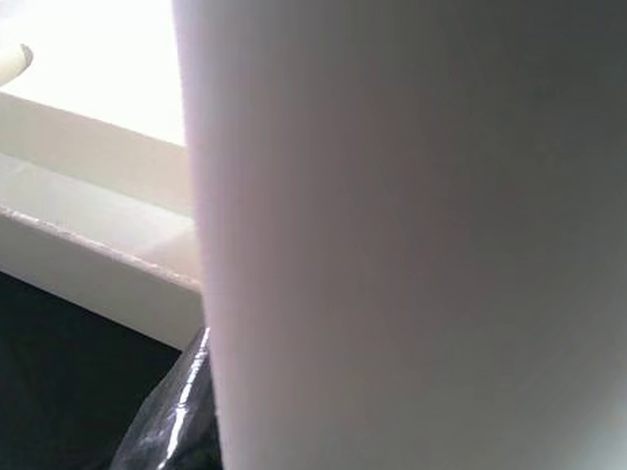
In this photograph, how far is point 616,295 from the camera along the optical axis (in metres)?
0.047

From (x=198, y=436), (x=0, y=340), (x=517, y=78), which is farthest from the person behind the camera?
(x=0, y=340)

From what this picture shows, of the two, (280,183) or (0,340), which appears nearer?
(280,183)

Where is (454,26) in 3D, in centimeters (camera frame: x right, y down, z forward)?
(1.0, -1.6, 4.1)

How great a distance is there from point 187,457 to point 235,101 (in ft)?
0.128

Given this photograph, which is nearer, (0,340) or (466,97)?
(466,97)

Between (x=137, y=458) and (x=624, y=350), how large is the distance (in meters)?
0.052

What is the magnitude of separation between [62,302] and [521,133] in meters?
0.161

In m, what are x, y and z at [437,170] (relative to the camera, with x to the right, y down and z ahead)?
(0.010, -0.005, 0.045)

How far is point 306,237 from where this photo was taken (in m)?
0.051

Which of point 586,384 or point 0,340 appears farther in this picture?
point 0,340

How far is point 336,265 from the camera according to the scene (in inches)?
1.98

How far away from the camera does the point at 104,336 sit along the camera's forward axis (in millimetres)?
161

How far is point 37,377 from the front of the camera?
0.508 feet

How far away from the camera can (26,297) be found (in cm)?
17.6

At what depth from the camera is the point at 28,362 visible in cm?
15.9

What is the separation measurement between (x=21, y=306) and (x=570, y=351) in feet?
0.549

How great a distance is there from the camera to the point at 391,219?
47 mm

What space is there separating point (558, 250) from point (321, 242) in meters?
0.020

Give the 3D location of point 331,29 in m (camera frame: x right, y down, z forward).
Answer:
(0.001, -0.016, 0.044)

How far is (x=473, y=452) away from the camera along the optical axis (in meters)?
0.054

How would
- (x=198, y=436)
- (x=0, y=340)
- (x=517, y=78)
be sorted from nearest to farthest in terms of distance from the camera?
(x=517, y=78) → (x=198, y=436) → (x=0, y=340)

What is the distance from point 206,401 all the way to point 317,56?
0.141ft
